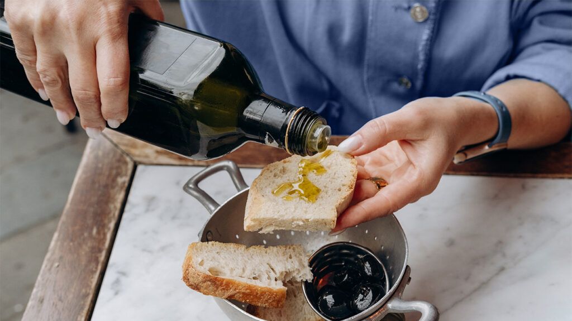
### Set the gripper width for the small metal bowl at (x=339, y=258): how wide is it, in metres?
Around 0.06 m.

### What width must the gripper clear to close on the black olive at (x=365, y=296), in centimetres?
Around 2 cm.

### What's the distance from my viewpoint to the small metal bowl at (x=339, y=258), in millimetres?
Around 625 mm.

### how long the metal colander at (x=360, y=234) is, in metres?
Around 0.22 m.

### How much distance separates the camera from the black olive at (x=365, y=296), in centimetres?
Around 58 cm.

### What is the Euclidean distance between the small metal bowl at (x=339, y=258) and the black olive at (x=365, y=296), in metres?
Around 0.05 m.

